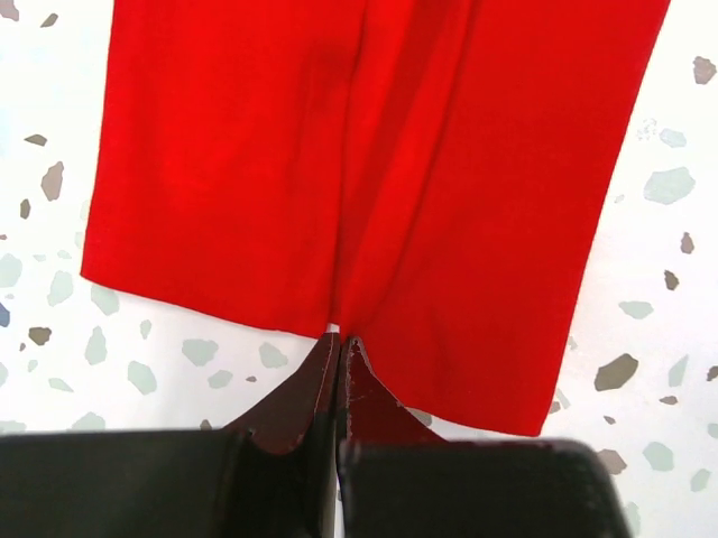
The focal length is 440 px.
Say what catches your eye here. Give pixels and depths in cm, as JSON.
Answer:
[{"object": "cloth", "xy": [370, 158], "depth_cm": 19.4}]

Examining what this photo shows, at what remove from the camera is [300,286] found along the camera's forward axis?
20.5cm

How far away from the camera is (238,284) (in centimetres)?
20.9

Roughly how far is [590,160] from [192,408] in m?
0.223

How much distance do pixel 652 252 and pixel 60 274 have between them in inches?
11.30

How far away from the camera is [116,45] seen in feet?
0.661

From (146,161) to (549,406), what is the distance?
0.220 meters

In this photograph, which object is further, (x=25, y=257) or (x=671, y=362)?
(x=25, y=257)

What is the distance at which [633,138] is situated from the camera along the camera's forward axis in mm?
182

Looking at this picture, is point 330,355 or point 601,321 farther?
point 601,321

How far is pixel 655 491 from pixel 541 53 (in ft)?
0.659

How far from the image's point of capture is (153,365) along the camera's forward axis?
0.741 feet

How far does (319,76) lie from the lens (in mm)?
191

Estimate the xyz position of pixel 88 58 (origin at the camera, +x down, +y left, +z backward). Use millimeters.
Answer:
(-104, 136, -211)

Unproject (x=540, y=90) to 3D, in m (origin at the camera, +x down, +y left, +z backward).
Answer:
(-0.076, -0.072, -0.180)

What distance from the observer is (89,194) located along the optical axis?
8.63 inches

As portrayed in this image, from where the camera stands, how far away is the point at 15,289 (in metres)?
0.232
